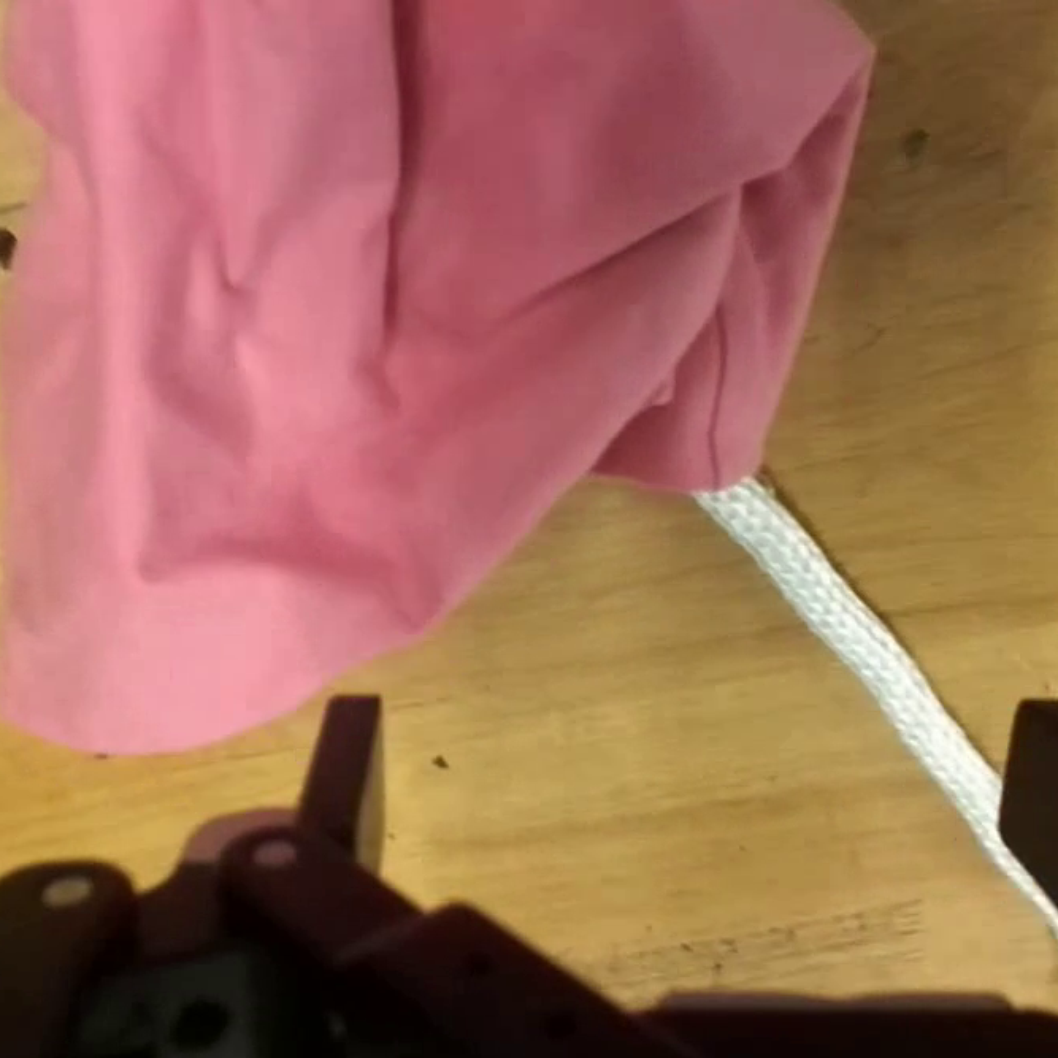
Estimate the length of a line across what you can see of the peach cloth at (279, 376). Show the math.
Actual size ≈ 17.5 cm
Edges: (2, 376), (785, 376)
Size in the image = 785 - 2 = 783 px
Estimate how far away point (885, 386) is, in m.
0.27
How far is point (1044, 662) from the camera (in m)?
0.29
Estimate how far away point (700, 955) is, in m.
0.34
